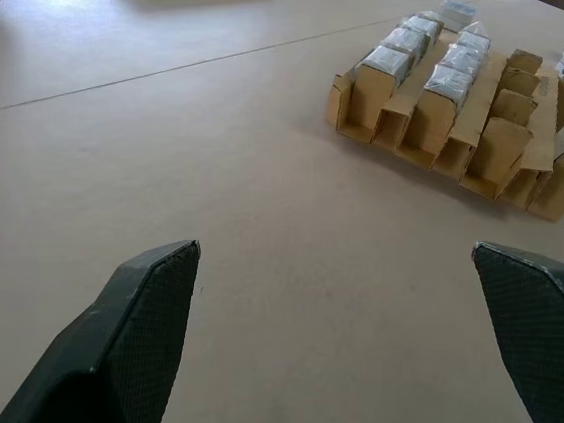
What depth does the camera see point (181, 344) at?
The depth is 0.088 meters.

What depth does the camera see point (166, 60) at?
The depth is 0.298 meters.

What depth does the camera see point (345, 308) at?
The depth is 0.165 meters.

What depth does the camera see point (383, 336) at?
The depth is 0.157 meters.

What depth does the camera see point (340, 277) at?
The depth is 0.177 meters.

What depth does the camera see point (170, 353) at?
The depth is 0.080 meters.

